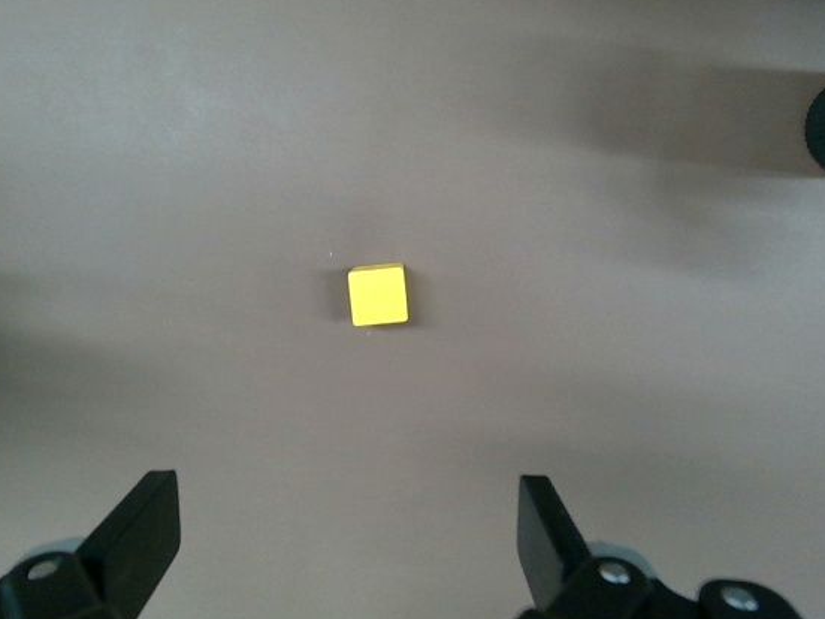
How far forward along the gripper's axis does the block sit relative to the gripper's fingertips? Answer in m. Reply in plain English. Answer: The block is 0.353 m ahead.
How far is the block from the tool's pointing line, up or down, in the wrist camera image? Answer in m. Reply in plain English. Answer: Estimate: 0.011 m up.
